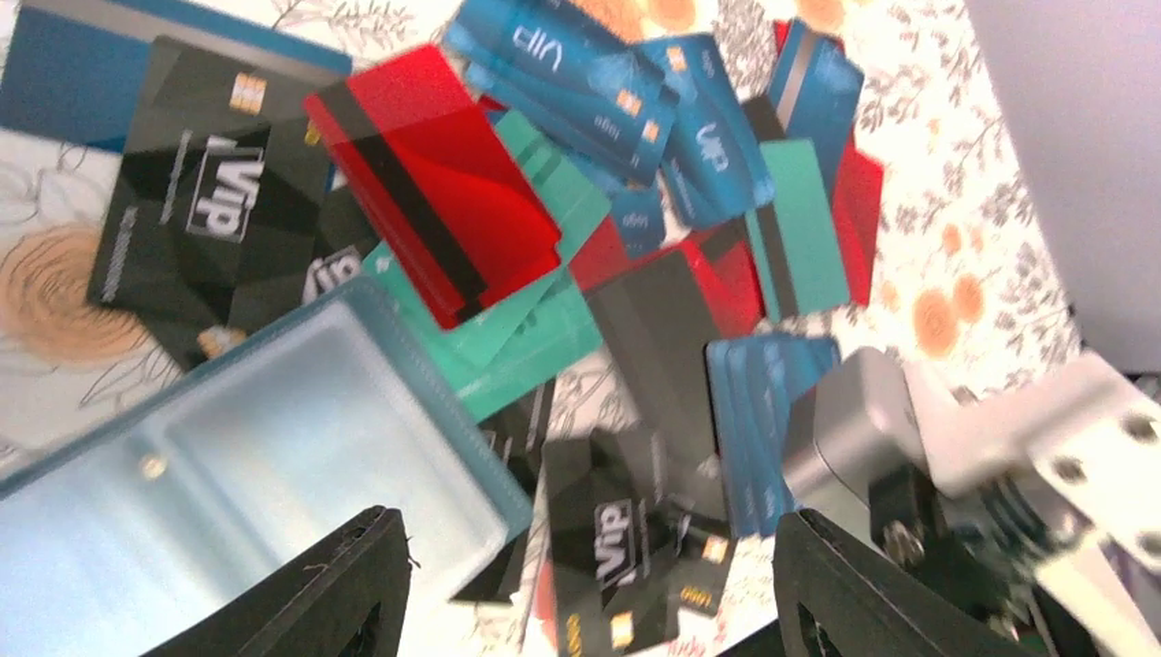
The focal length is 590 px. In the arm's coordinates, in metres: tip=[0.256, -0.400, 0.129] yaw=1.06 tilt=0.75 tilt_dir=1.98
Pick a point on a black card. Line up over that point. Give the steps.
Black card: pixel (514, 430)
Spot straight below the gripper: (431, 478)
Error right in the image: about 0.034 m
Error up in the image: about 0.013 m
Image right, in the arm's axes = (cos(yaw), sin(yaw)) = (cos(1.06), sin(1.06)) = (0.489, 0.872)
Image up, in the arm's axes = (-sin(yaw), cos(yaw)) = (-0.872, 0.489)
Move = error right * image right + error up * image up = 0.034 * (0.489, 0.872) + 0.013 * (-0.872, 0.489) = (0.005, 0.036) m
Target = tip + move = (0.256, -0.400) + (0.005, 0.036) = (0.261, -0.364) m
Distance to move = sqrt(0.005^2 + 0.036^2) = 0.036 m
Lined up to begin with (within 0.02 m)? 0.036 >= 0.02, so no
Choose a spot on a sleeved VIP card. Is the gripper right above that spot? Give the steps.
Sleeved VIP card: pixel (211, 225)
Spot straight below the gripper: (431, 478)
Error right in the image: about -0.065 m
Error up in the image: about 0.077 m
Image right, in the arm's axes = (cos(yaw), sin(yaw)) = (cos(1.06), sin(1.06)) = (0.489, 0.872)
Image up, in the arm's axes = (-sin(yaw), cos(yaw)) = (-0.872, 0.489)
Move = error right * image right + error up * image up = -0.065 * (0.489, 0.872) + 0.077 * (-0.872, 0.489) = (-0.099, -0.019) m
Target = tip + move = (0.256, -0.400) + (-0.099, -0.019) = (0.157, -0.419) m
Distance to move = sqrt((-0.099)^2 + (-0.019)^2) = 0.101 m
Lined up (within 0.02 m)? 0.101 >= 0.02, so no
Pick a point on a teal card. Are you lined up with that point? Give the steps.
Teal card: pixel (792, 222)
Spot straight below the gripper: (431, 478)
Error right in the image: about 0.175 m
Error up in the image: about 0.109 m
Image right, in the arm's axes = (cos(yaw), sin(yaw)) = (cos(1.06), sin(1.06)) = (0.489, 0.872)
Image up, in the arm's axes = (-sin(yaw), cos(yaw)) = (-0.872, 0.489)
Move = error right * image right + error up * image up = 0.175 * (0.489, 0.872) + 0.109 * (-0.872, 0.489) = (-0.009, 0.206) m
Target = tip + move = (0.256, -0.400) + (-0.009, 0.206) = (0.247, -0.194) m
Distance to move = sqrt((-0.009)^2 + 0.206^2) = 0.206 m
Lined up (within 0.02 m)? 0.206 >= 0.02, so no
